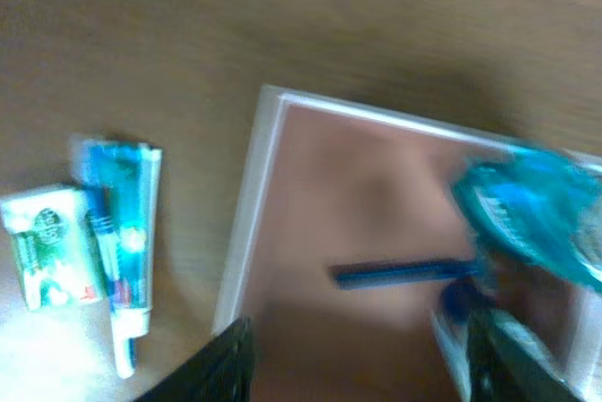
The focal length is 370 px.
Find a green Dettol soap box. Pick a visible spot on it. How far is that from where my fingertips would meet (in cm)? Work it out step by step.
Where the fingertips would meet: pixel (346, 337), depth: about 9.5 cm
Green Dettol soap box: pixel (45, 213), depth: about 27.5 cm
Forward = object depth - fingertip depth = 27.5 - 9.5 = 18.0 cm
Right of the fingertips: about -22.8 cm
Down from the fingertips: about -2.7 cm
Total distance = sqrt(forward^2 + right^2 + down^2) = sqrt(18.0^2 + (-22.8)^2 + (-2.7)^2) = 29.2 cm
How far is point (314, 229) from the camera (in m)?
0.289
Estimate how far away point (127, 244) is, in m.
0.280
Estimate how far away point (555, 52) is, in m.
0.272
